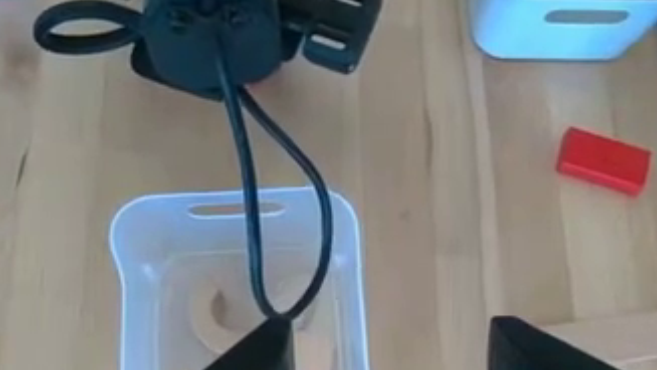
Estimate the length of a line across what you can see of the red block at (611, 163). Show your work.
True size ≈ 6.2 cm
Edge pixels: (562, 148), (646, 174)
Size in the image = √((646 − 562)² + (174 − 148)²) = 88 px
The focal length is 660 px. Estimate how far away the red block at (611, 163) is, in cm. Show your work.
Depth = focal length × true size / size in the image = 660 × 6.2 / 88 = 46.5 cm
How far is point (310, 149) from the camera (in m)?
0.471
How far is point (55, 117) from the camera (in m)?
0.469
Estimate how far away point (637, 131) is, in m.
0.486
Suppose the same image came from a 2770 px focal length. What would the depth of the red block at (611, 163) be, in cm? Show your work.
Depth = focal length × true size / size in the image = 2770 × 6.2 / 88 = 195.2 cm
